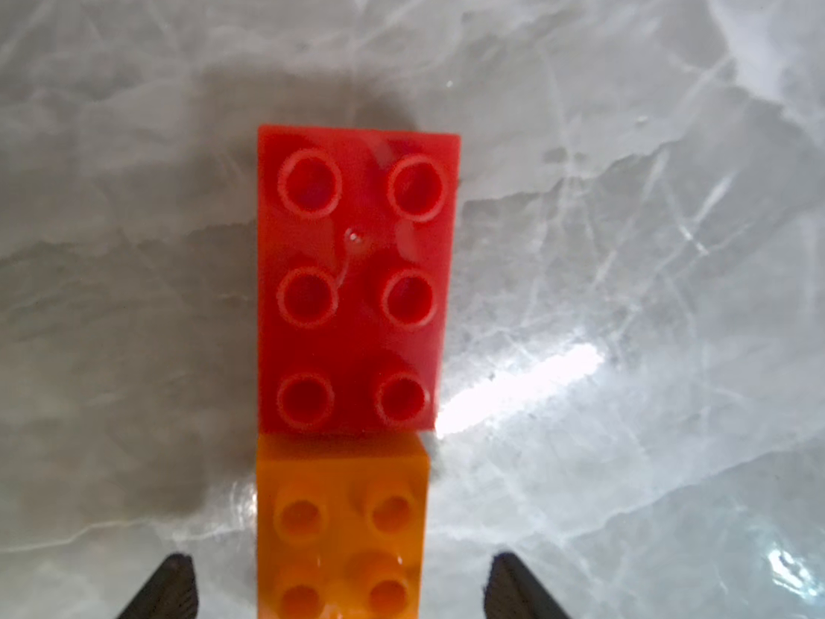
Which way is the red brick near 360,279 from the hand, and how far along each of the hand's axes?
right: 3 mm; up: 55 mm; forward: 12 mm

